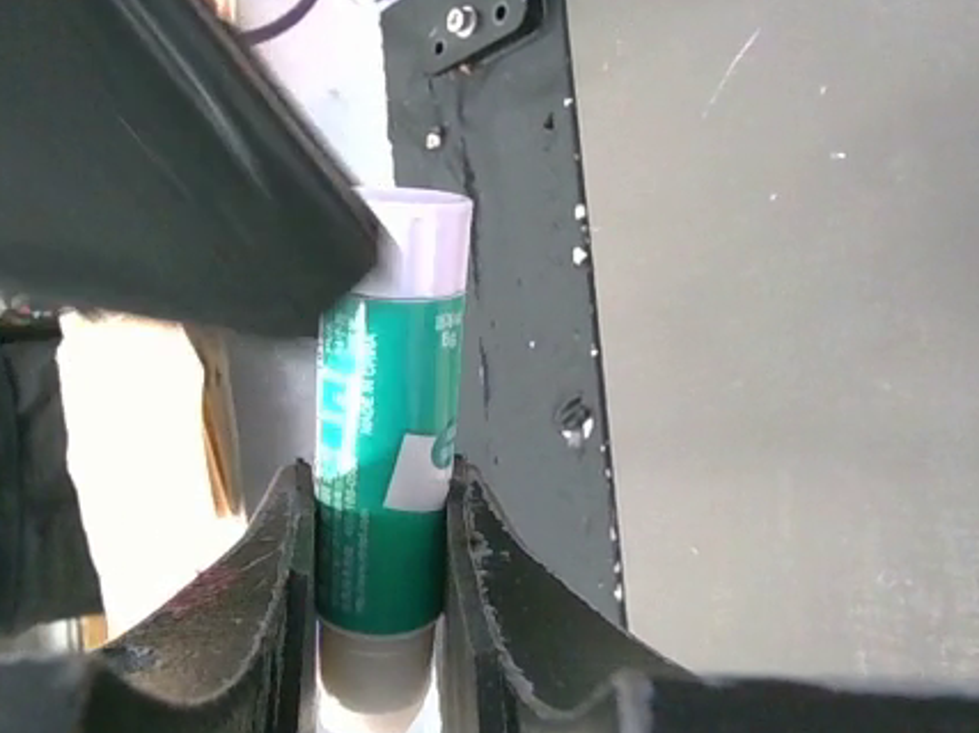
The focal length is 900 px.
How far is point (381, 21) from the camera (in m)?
0.44
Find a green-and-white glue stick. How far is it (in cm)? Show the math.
Position in the image: (393, 337)
Opposite edges: (316, 456), (453, 465)
Span in the image = √((453 − 316)² + (465 − 456)²) = 137 px
Real span ≈ 1.9 cm
Depth = focal length × real span / span in the image = 900 × 1.9 / 137 = 12.5 cm
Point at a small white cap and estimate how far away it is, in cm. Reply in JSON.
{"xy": [377, 676], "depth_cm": 12.6}
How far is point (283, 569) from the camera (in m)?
0.10
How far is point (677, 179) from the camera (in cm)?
31.9
